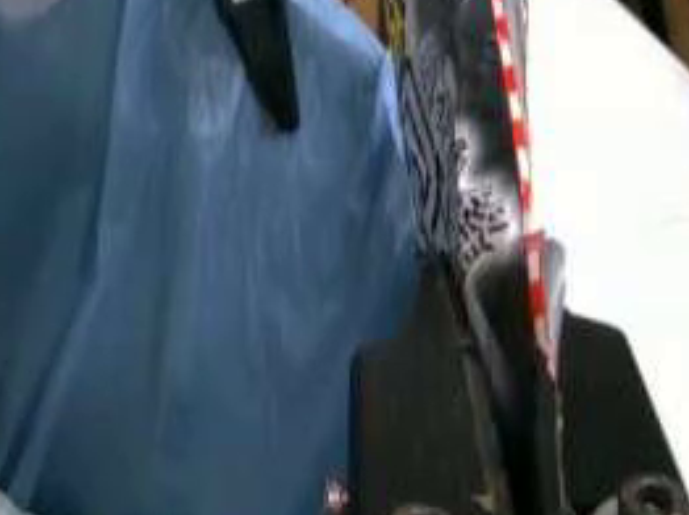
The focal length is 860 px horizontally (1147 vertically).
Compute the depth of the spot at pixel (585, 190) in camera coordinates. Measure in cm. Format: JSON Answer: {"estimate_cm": 50.5}
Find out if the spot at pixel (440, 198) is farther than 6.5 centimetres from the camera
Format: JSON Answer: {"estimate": true}
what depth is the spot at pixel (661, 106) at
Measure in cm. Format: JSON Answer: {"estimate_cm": 60.9}
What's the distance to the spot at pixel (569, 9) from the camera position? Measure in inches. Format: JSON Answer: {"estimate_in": 22.8}
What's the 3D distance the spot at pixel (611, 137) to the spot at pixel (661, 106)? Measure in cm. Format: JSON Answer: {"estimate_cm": 8.5}
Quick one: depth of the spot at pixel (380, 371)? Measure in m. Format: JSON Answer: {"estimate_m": 0.116}
